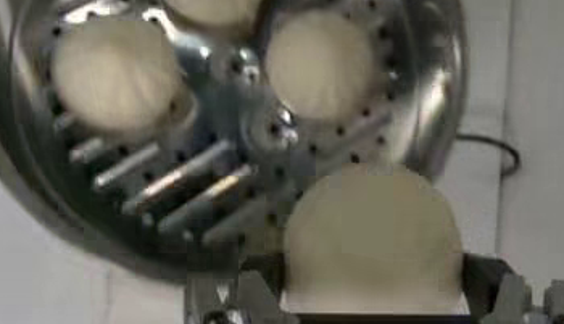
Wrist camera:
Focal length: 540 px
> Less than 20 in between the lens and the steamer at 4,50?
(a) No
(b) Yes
b
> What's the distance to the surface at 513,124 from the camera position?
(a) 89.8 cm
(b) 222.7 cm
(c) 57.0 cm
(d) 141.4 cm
c
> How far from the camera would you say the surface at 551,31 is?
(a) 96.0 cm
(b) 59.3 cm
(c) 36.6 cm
b
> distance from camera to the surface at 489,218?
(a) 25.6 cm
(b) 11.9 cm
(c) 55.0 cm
c
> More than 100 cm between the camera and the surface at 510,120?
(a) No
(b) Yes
a
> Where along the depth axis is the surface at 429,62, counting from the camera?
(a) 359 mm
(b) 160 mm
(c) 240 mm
a
